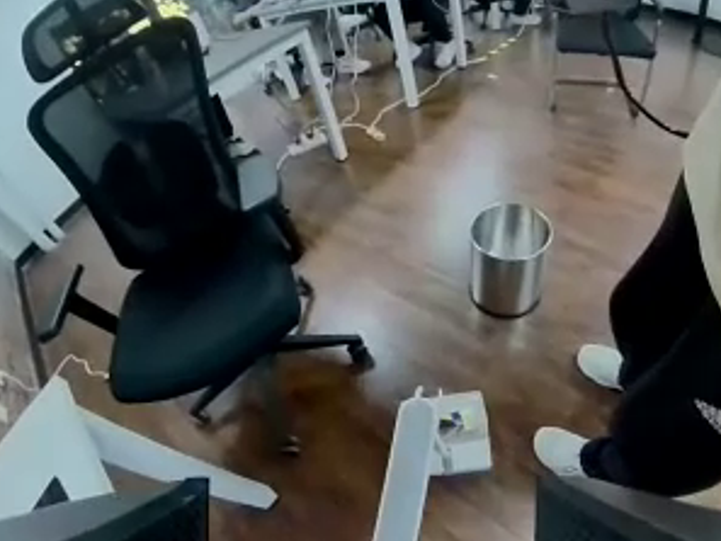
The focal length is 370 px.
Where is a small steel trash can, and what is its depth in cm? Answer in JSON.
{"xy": [513, 236], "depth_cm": 114.9}
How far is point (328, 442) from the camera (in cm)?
107.0
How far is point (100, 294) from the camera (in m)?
1.844
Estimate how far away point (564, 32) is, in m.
1.452
